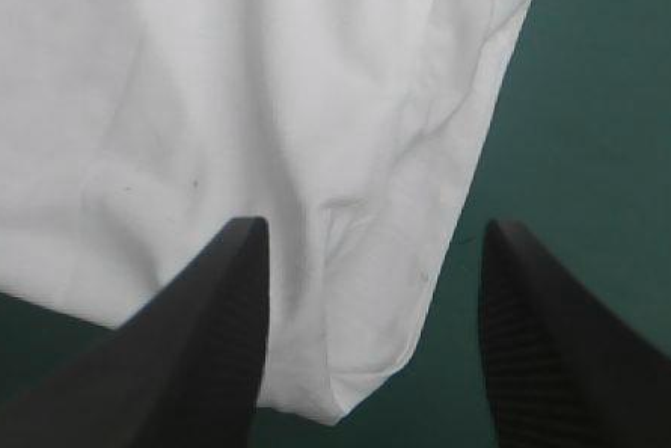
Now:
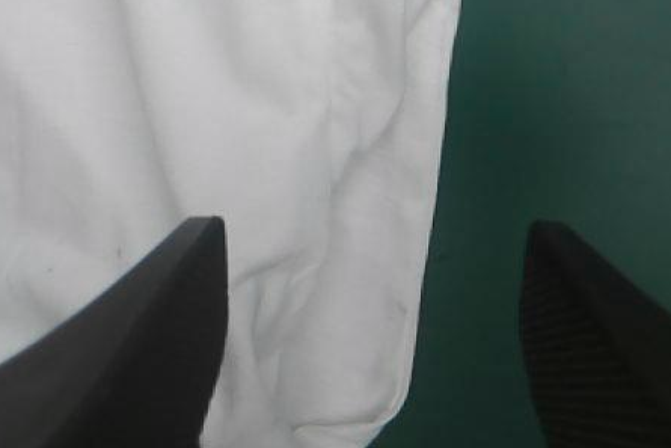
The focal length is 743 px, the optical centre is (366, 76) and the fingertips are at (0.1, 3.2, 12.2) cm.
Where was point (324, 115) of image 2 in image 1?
[405, 97]
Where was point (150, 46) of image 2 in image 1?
[277, 12]
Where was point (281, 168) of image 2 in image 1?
[365, 128]
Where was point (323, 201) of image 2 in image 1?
[387, 166]
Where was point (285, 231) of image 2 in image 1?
[358, 179]
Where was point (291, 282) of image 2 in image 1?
[352, 225]
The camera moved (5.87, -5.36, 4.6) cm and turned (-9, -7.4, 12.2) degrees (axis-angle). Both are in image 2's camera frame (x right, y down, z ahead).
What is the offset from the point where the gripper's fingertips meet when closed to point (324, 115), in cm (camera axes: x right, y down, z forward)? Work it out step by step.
In image 1: (405, 97)
Lens distortion: small
Without the rotation = (405, 97) rotated by (9, 7.4, -12.2) degrees = (494, -39)
Shift in x = 494 − 324 = 170 px
Pixels from centre = 494 − 366 = 128 px
Depth = (focal length × move right − pixels from centre × move ahead) ÷ shift = (743 × 5.87 − 128 × 4.6) ÷ 170 = (4361.41 − 588.8) ÷ 170 = 3772.61 ÷ 170 = 22.2 cm
Right of the camera = (x − centre x) × depth ÷ focal length = (324 − 366) × 22.2 ÷ 743 = -1.3 cm
Down from the camera = (y − centre y) × depth ÷ focal length = (115 − 76) × 22.2 ÷ 743 = 1.2 cm
From the fingertips = (right, down, depth) − fingertips = (-1.3, 1.2, 22.2) − (0.1, 3.2, 12.2) = (-1.4, -2.0, 10.0) cm
Would the fingertips close on that exact spot? no
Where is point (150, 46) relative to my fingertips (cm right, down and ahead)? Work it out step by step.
In image 1: (277, 12)
Lens distortion: small
Without the rotation = (277, 12) rotated by (9, 7.4, -12.2) degrees = (348, -96)
Shift in x = 348 − 150 = 198 px
Pixels from centre = 348 − 366 = -18 px
Depth = (focal length × move right − pixels from centre × move ahead) ÷ shift = (743 × 5.87 − (-18) × 4.6) ÷ 198 = (4361.41 − (-82.8)) ÷ 198 = 4444.21 ÷ 198 = 22.4 cm
Right of the camera = (x − centre x) × depth ÷ focal length = (150 − 366) × 22.4 ÷ 743 = -6.5 cm
Down from the camera = (y − centre y) × depth ÷ focal length = (46 − 76) × 22.4 ÷ 743 = -0.9 cm
From the fingertips = (right, down, depth) − fingertips = (-6.5, -0.9, 22.4) − (0.1, 3.2, 12.2) = (-6.6, -4.1, 10.2) cm
Would the fingertips close on that exact spot? no
